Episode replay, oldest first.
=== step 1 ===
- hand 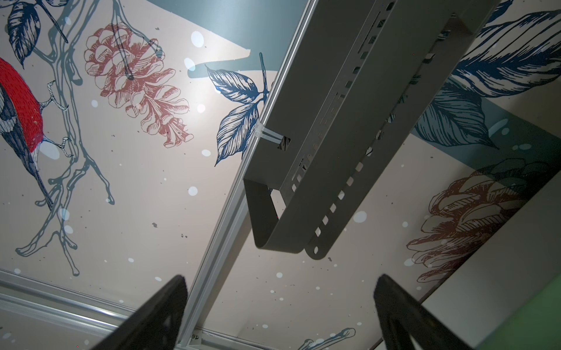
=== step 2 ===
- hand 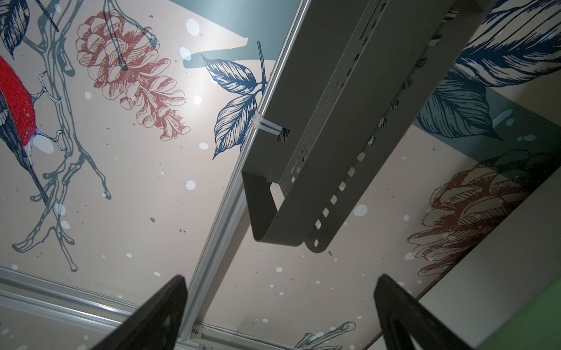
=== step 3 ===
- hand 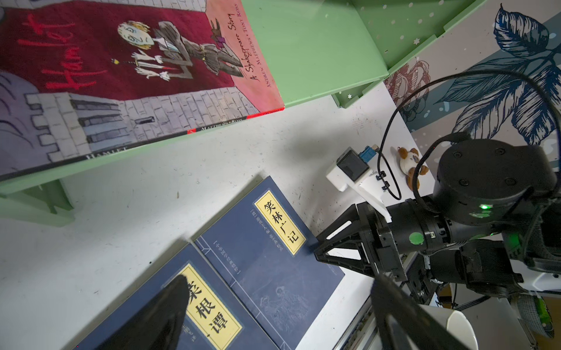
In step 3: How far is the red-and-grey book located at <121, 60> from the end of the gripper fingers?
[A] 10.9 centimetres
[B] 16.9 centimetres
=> [B]
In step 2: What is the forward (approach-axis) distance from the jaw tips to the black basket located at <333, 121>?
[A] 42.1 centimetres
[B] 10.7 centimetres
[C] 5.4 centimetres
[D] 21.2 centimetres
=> [C]
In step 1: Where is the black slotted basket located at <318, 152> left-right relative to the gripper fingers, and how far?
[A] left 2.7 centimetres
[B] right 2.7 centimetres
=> [B]
